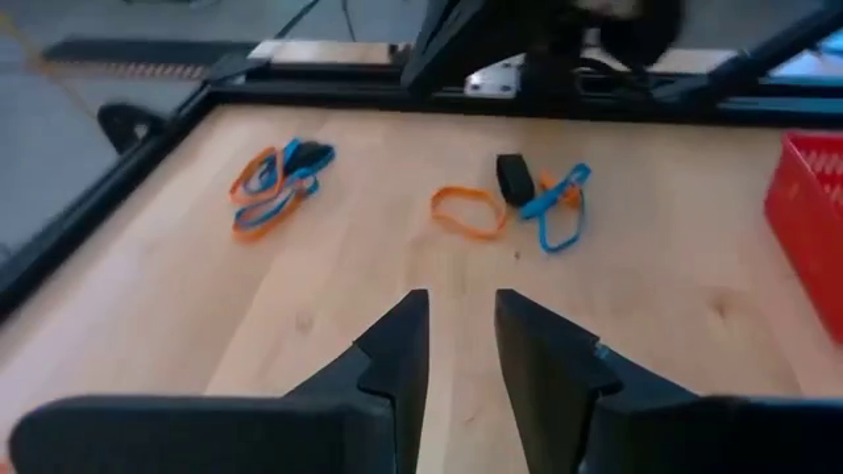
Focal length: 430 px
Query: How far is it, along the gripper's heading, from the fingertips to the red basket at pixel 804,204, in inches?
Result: About 6.6 in.
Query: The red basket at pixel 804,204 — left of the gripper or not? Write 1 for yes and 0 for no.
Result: 0
